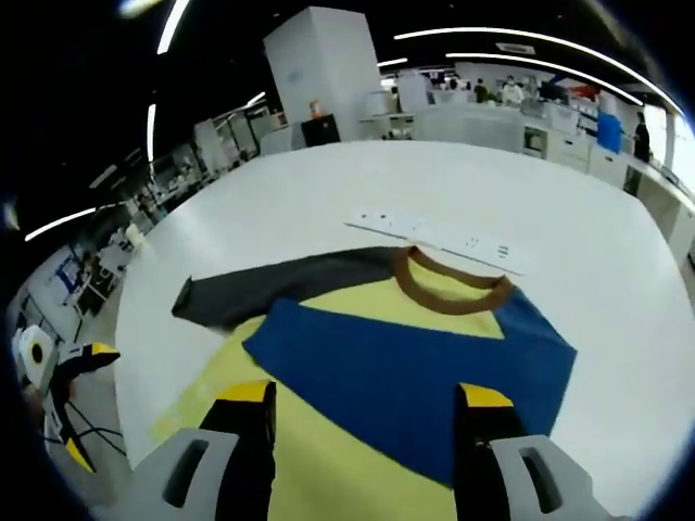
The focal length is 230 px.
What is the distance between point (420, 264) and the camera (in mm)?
272

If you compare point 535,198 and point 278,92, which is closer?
point 535,198

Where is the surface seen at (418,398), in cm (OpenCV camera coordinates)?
(4.7, 9.6, 16.3)

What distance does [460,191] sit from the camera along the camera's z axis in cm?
40.1

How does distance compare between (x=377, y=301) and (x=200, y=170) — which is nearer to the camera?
(x=377, y=301)

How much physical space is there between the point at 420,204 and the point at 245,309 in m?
0.332

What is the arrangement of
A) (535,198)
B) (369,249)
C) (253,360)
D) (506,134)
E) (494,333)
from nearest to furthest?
(494,333), (253,360), (369,249), (535,198), (506,134)

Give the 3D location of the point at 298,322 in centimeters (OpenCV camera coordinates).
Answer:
(-6.8, 4.9, 24.5)

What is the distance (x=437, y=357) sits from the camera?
185 mm

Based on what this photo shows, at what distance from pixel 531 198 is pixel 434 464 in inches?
18.52

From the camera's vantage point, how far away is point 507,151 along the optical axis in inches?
23.68

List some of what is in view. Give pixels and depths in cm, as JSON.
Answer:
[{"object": "blue sleeve", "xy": [413, 364], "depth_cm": 18.7}, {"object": "brown collar", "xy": [447, 284], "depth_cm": 24.0}, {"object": "thin white strip", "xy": [434, 233], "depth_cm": 31.8}, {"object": "grey sleeve", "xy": [277, 282], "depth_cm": 30.1}]

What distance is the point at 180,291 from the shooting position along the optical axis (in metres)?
0.363

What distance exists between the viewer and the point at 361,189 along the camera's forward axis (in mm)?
494

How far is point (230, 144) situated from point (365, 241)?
6.000 meters

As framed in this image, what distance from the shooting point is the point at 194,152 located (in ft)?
12.326

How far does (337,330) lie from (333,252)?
131mm

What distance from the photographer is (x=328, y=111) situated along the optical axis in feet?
7.058
